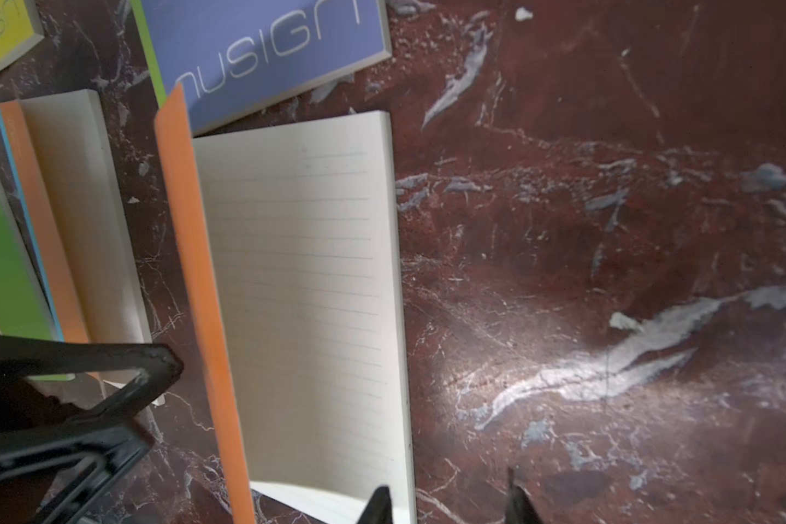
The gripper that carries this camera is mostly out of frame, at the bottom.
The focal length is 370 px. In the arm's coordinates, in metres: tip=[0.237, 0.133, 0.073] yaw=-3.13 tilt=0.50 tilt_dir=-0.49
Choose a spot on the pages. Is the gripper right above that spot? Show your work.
Pages: at (305, 289)
Where the gripper would land: (517, 391)
Gap right in the image ≈ -0.115 m
Gap up in the image ≈ 0.028 m
Image right, in the arm's axes = (cos(yaw), sin(yaw)) = (cos(-3.13), sin(-3.13)) = (-1.000, -0.012)
Image up, in the arm's axes = (-sin(yaw), cos(yaw)) = (0.012, -1.000)
Move = gap right × image right + gap up × image up = -0.115 × (-1.000, -0.012) + 0.028 × (0.012, -1.000) = (0.115, -0.027) m
New position = tip + move = (0.237, 0.133) + (0.115, -0.027) = (0.352, 0.106) m
Length of the move = √(0.115² + (-0.027)²) = 0.118 m
Lined up (within 0.02 m)? 0.118 ≥ 0.02, so no
